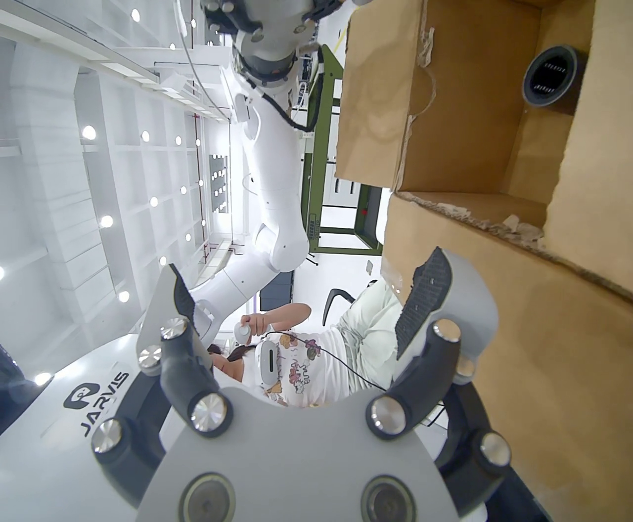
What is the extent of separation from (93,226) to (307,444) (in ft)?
18.912

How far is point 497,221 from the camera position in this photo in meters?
0.169

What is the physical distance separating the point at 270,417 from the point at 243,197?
7.336m

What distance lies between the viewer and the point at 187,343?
0.077 meters

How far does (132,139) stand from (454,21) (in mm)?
6282

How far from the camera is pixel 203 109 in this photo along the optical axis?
20.992ft

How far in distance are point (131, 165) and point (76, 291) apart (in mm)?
2659

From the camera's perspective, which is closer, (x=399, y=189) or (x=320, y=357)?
(x=399, y=189)

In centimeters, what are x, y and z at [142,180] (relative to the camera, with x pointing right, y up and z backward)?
(-367.1, 153.6, -502.9)

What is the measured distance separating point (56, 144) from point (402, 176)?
5495 millimetres

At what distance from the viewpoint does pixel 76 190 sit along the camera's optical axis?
12.570ft

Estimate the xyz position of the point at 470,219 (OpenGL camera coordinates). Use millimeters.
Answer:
(128, 25, -182)

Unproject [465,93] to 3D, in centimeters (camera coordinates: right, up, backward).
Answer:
(19.1, 19.3, -27.2)

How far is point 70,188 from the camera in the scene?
12.262 ft

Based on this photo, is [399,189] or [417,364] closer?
[417,364]

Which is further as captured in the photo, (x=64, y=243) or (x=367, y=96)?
(x=64, y=243)

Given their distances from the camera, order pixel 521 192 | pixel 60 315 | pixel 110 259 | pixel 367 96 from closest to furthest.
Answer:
1. pixel 521 192
2. pixel 367 96
3. pixel 60 315
4. pixel 110 259

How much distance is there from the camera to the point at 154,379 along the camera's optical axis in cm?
7.5

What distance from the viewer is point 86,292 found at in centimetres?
407.5

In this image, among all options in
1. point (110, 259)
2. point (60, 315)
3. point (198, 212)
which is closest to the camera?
point (60, 315)

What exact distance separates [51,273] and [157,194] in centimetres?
263.1

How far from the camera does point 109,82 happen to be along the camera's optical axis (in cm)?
411.9

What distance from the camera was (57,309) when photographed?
3610 millimetres
